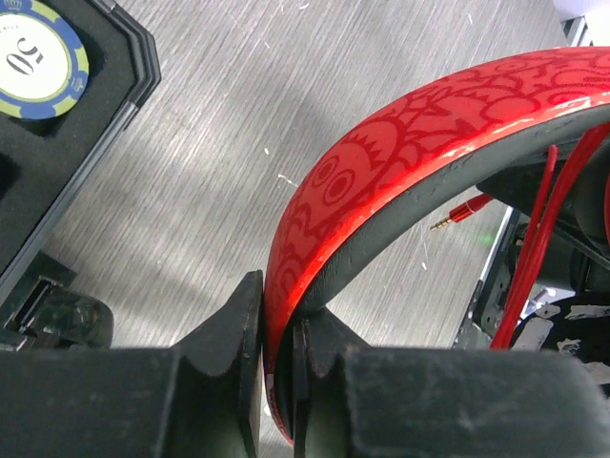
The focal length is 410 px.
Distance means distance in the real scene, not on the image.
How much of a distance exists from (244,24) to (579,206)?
19.6 centimetres

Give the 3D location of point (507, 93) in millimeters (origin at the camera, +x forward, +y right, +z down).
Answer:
(89, 43, -29)

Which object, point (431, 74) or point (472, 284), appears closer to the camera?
point (431, 74)

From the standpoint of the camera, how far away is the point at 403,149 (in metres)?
0.090

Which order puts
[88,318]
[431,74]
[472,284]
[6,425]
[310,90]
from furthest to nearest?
1. [472,284]
2. [431,74]
3. [310,90]
4. [88,318]
5. [6,425]

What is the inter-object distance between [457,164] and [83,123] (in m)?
0.127

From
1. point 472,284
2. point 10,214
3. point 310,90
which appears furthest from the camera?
point 472,284

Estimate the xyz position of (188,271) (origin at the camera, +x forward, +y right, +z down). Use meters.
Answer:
(0.230, -0.066, 0.024)

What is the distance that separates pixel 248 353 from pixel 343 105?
0.245 m

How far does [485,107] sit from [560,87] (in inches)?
0.60

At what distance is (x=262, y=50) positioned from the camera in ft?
0.804

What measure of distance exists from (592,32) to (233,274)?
1.902 ft

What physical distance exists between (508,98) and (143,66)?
0.127m

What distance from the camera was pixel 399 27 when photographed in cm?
32.1

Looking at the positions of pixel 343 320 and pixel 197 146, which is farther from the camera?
pixel 343 320

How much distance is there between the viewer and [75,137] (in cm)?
14.1

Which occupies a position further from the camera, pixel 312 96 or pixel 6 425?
pixel 312 96

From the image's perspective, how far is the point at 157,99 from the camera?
208 millimetres

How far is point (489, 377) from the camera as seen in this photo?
1.43 inches

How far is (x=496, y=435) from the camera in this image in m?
0.033

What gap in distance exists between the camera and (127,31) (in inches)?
5.86

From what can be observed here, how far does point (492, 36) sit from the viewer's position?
409 mm

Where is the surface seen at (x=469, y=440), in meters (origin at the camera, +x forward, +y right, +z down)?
(0.032, 0.013, 0.016)
